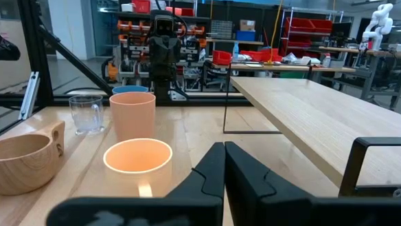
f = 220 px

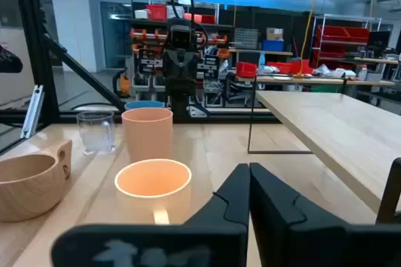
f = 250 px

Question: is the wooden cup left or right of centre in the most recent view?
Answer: Left.

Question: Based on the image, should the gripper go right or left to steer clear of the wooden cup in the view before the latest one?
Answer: Right.

